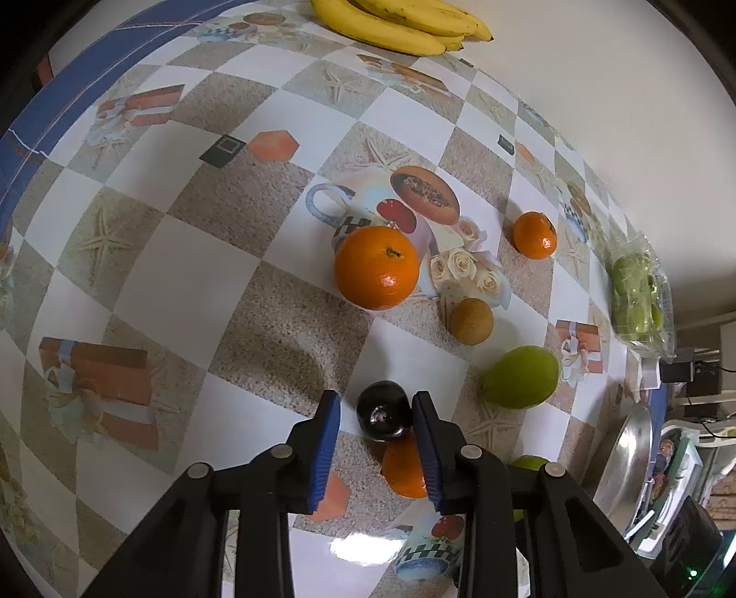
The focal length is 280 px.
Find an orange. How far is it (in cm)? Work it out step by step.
Position in the image: (376, 262)
Opposite edges: (334, 267), (418, 267)
Apparent size = 418 - 334 = 84 px
Actual size ≈ 3.8 cm
Distance from the camera = focal length · actual size / apparent size = 280 · 3.8 / 84 = 12.7 cm
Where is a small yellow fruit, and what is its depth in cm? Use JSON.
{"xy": [471, 320], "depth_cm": 14.4}
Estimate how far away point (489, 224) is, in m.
0.185
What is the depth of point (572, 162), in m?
0.263
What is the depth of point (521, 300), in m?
0.186
